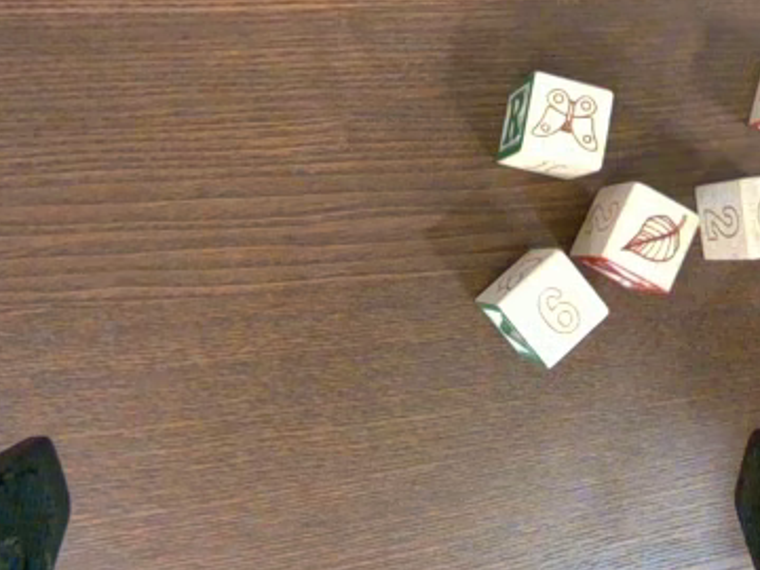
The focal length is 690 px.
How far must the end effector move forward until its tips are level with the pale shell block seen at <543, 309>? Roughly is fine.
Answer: In the pointing direction, the distance still to close between the jaws and the pale shell block seen at <543, 309> is 131 mm.
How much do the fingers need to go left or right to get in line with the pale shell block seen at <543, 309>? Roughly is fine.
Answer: Lining my fingers up with the pale shell block seen at <543, 309> takes a sideways move of 48 mm right.
